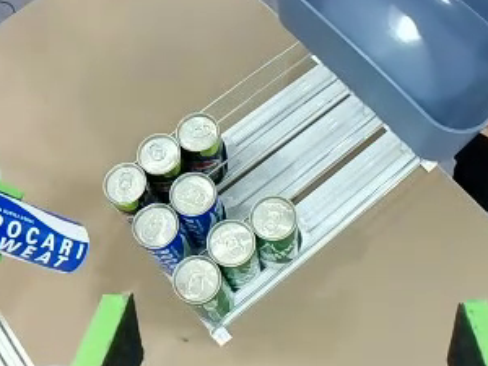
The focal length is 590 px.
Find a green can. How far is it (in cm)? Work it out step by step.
Position in the image: (199, 287)
Edge pixels: (191, 305), (219, 269)
Apparent size = √((219 - 191)² + (305 - 269)²) = 46 px
Actual size ≈ 4.8 cm
Distance from the camera = focal length · actual size / apparent size = 590 · 4.8 / 46 = 61.6 cm
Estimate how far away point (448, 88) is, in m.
0.614
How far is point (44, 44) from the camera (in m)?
0.905
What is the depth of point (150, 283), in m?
0.736
